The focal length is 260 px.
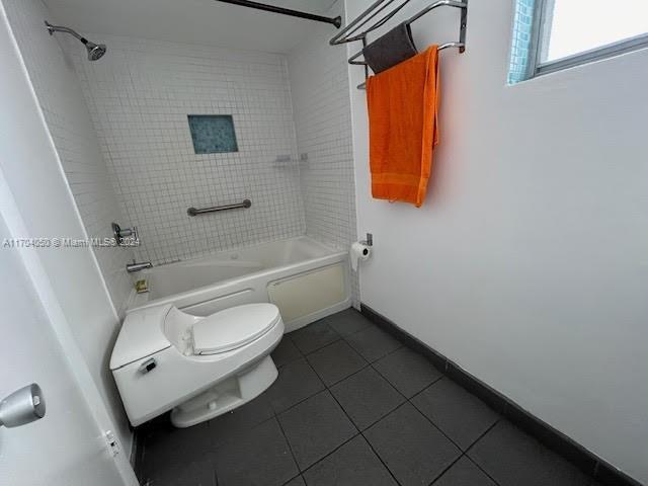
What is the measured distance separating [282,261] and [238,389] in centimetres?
130

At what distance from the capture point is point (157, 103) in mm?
1916

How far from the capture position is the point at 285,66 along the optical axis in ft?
7.55

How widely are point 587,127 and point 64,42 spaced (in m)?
2.61

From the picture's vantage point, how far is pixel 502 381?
45.9 inches

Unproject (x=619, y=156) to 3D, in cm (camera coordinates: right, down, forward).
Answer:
(82, -24, 71)

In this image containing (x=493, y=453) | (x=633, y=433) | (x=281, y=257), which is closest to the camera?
(x=633, y=433)

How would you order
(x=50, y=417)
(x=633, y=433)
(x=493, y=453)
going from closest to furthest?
1. (x=50, y=417)
2. (x=633, y=433)
3. (x=493, y=453)

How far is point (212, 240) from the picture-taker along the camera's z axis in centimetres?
232

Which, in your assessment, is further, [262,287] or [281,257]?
[281,257]

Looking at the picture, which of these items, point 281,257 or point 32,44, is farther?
point 281,257

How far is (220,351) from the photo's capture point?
119 cm

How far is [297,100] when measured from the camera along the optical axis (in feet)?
7.51

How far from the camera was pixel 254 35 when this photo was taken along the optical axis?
6.22 ft

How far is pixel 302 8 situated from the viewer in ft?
5.39

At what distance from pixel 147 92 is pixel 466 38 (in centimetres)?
207

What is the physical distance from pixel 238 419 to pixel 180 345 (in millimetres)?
474

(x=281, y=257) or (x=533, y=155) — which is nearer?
(x=533, y=155)

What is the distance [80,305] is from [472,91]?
1682mm

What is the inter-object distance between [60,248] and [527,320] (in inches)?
69.2

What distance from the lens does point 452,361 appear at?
4.56 feet

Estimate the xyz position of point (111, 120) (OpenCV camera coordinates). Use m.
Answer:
(-1.50, -0.86, 1.81)

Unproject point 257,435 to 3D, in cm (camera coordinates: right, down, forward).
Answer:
(-31, 90, 120)
